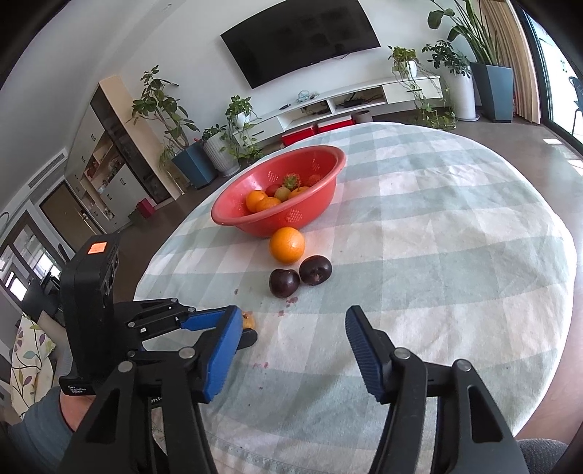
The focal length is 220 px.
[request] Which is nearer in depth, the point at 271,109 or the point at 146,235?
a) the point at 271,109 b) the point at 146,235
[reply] a)
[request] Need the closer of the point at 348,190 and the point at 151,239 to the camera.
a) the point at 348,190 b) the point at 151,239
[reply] a)
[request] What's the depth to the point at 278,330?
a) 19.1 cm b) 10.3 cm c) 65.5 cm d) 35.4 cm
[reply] a)
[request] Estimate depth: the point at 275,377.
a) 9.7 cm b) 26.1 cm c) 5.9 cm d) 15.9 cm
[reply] d)
